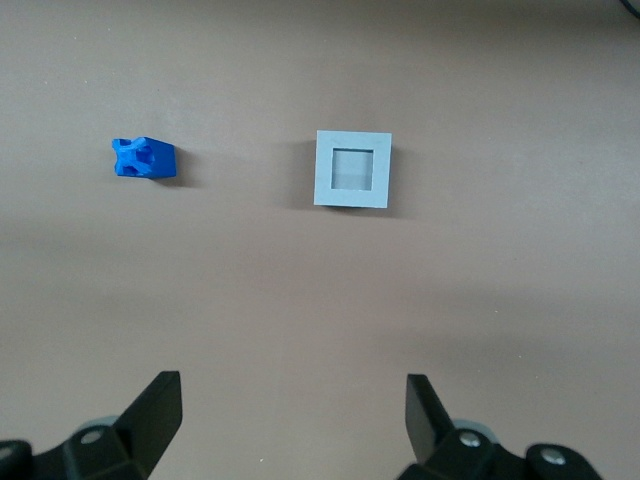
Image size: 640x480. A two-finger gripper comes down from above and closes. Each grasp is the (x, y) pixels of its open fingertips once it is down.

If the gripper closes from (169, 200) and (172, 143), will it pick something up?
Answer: No

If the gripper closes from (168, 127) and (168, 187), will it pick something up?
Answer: No

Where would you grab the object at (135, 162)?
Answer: [[136, 189], [148, 125]]

